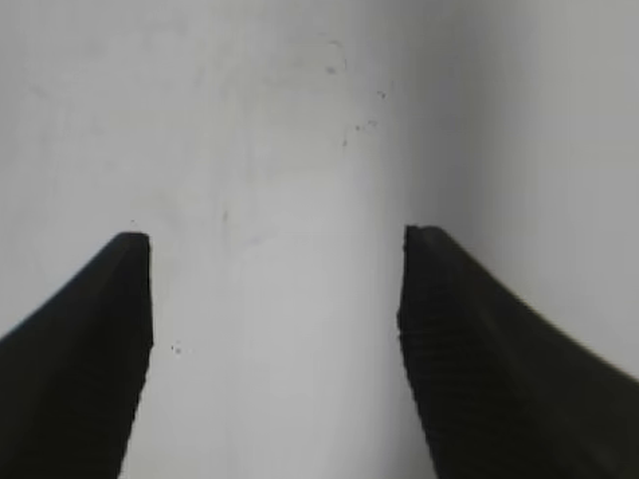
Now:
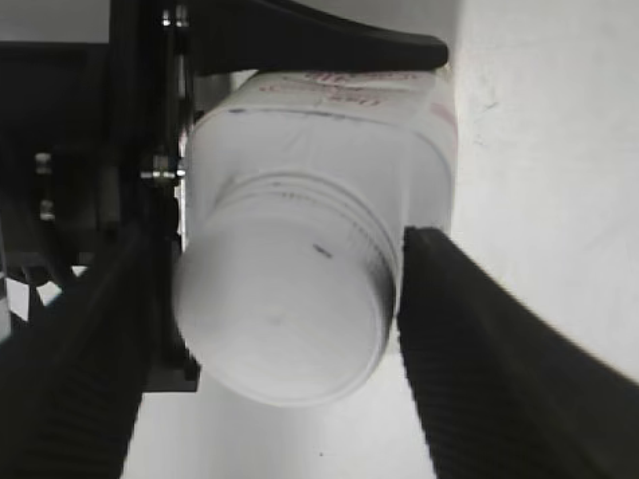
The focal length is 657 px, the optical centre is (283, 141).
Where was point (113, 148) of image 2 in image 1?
out of view
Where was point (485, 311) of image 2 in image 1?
on the gripper
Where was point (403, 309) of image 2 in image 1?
on the gripper
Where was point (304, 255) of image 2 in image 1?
out of view
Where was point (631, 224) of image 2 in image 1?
[34, 202]
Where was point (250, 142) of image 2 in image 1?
out of view
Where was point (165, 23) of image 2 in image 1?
out of view
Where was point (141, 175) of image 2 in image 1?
out of view
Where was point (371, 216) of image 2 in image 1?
out of view
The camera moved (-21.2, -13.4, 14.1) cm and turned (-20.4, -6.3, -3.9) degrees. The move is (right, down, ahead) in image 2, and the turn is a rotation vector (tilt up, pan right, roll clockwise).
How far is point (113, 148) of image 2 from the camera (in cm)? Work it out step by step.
Same point in image 1: out of view, so can't triangulate
Depth ≈ 15.7 cm
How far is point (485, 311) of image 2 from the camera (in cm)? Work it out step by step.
Same point in image 1: it moves with the camera, so can't triangulate
Depth ≈ 8.8 cm
